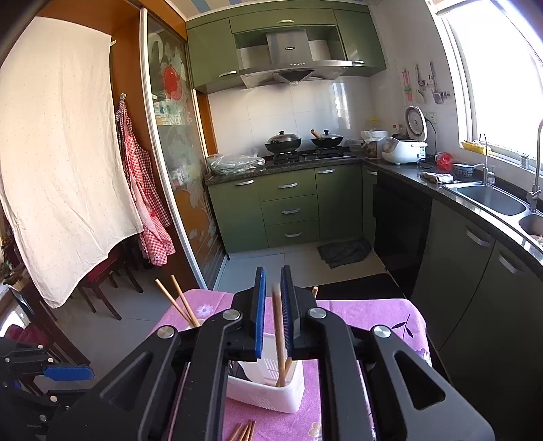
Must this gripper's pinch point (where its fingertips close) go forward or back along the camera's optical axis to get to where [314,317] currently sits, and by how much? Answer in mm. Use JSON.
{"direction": "back", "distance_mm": 58}

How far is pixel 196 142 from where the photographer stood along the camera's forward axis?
1.587 m

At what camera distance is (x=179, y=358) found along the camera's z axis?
0.200 ft

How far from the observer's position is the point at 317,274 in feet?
5.238

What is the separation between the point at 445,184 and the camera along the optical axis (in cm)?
71.3

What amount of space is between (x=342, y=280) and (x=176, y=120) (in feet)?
5.501

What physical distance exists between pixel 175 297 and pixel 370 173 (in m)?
1.831

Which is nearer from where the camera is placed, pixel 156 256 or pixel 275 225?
pixel 156 256

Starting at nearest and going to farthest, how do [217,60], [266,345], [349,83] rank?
[266,345] → [217,60] → [349,83]

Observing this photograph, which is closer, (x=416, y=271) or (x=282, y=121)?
(x=416, y=271)

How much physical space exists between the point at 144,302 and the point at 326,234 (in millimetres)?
1758

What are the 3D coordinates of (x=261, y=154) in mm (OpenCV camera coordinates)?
(-87, -703, 2048)

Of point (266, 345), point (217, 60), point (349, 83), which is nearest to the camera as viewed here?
point (266, 345)

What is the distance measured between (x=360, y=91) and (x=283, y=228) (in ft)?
5.517

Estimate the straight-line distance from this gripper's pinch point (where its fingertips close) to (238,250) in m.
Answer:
1.835

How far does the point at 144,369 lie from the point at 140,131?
1298 mm

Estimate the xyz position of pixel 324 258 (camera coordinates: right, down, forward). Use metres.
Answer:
(0.470, 0.299, 1.747)

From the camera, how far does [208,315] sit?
1.457 ft

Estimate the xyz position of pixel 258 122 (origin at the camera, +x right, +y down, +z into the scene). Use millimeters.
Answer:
(-109, -1007, 1922)

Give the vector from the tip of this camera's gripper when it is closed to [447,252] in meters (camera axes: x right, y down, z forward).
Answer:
(0.756, 0.088, 0.515)

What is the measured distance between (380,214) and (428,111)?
94.1 centimetres

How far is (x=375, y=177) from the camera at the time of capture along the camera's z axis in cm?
131.5

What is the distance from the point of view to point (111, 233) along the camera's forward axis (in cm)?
94.1

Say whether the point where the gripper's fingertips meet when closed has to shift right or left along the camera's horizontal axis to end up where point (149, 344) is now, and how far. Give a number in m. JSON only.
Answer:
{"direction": "left", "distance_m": 0.043}

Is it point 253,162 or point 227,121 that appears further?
point 227,121

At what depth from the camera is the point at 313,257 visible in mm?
1806

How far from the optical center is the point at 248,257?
1.972m
